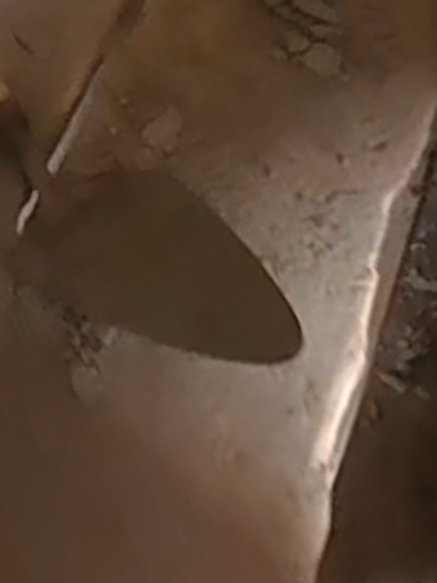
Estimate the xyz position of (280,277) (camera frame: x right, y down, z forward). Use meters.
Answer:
(0.029, -0.007, 0.454)

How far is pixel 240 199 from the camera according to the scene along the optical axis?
1.558 feet

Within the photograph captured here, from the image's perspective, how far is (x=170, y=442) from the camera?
41.0cm

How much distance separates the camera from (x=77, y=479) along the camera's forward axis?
39.8cm

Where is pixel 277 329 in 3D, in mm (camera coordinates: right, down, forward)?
(24, 16, 391)

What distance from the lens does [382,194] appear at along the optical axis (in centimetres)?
48.3

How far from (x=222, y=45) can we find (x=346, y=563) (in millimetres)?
1074

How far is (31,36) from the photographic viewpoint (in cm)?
52.3

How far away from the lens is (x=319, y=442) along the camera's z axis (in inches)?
16.37

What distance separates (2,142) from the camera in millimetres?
451

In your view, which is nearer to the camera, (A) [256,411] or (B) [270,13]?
(A) [256,411]

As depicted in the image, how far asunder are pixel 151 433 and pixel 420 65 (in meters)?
0.263

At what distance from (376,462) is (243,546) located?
1161mm

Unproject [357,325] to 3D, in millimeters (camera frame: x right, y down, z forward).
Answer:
(64, 15, 446)

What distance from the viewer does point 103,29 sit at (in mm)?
533

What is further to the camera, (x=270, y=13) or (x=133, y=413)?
(x=270, y=13)

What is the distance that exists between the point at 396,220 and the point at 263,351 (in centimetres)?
43.4

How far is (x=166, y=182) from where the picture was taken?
18.33 inches

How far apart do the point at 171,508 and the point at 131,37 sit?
271mm
